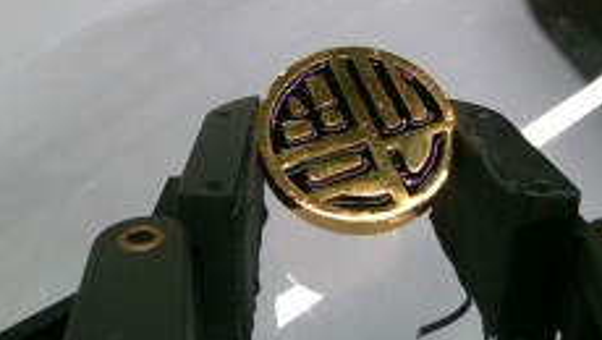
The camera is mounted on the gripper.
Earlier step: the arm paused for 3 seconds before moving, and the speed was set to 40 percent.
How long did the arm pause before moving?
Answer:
The arm paused for 3 seconds.
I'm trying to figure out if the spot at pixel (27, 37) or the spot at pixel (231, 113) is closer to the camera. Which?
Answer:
spot at pixel (231, 113)
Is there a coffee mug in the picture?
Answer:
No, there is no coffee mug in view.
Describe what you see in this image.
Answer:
A round gold piece with a raised design on a black background sits between two dark gripper fingers, above a shiny pale surface.
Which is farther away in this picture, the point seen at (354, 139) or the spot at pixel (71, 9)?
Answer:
spot at pixel (71, 9)
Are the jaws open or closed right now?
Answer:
Partly open, around an object.
